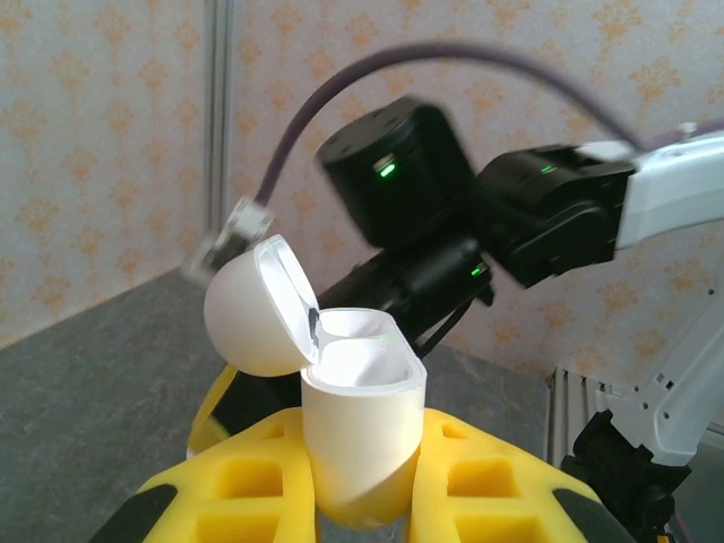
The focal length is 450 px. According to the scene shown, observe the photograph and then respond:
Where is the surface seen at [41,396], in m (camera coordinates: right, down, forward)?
(-0.381, 0.150, 0.533)

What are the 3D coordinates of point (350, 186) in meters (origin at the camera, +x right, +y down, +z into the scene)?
(-0.003, -0.043, 0.222)

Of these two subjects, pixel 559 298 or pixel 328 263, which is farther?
pixel 328 263

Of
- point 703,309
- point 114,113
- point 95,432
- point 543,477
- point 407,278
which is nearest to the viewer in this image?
point 543,477

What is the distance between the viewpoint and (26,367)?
0.571 meters

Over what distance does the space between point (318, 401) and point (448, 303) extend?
20.0cm

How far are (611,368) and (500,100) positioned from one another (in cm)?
46.9

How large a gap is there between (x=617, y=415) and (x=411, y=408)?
0.455 metres

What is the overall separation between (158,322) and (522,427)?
0.567 metres

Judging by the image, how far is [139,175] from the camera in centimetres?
75.3

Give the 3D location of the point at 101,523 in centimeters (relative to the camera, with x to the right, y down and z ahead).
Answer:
(-23.9, 23.5, 41.2)

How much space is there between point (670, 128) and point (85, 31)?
803mm

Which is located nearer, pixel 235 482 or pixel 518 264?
pixel 235 482

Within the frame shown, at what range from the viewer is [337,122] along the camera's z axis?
2.551 feet

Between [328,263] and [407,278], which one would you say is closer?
[407,278]

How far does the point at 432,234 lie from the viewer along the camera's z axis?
0.258 metres

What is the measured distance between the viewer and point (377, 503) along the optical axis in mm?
70

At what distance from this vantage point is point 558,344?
2.468 ft

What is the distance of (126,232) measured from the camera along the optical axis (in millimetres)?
763

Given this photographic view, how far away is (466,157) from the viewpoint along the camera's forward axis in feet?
0.768

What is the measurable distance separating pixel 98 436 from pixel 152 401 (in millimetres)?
71

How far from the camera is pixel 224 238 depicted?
22.9 cm

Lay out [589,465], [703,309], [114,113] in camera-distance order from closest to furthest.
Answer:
[703,309], [589,465], [114,113]
